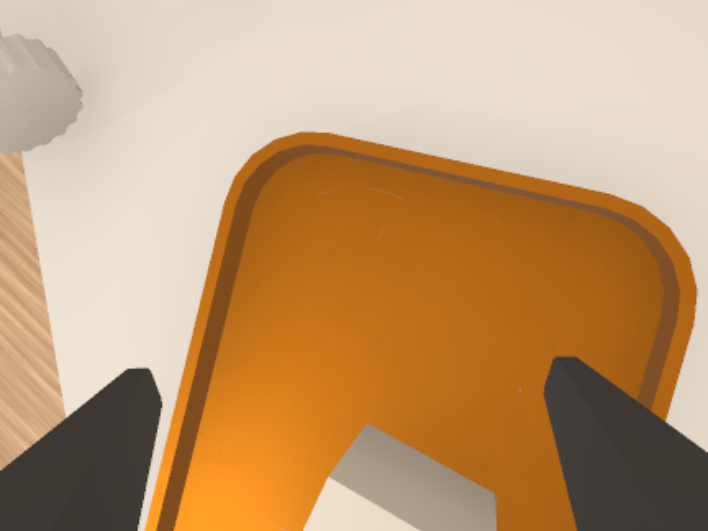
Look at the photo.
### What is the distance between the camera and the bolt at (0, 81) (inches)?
About 6.1 inches

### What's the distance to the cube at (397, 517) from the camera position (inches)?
About 4.6 inches

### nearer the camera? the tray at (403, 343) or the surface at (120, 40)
The tray at (403, 343)

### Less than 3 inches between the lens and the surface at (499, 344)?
No

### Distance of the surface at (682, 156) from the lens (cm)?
About 14.2 centimetres

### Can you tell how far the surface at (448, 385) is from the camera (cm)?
About 15.4 centimetres

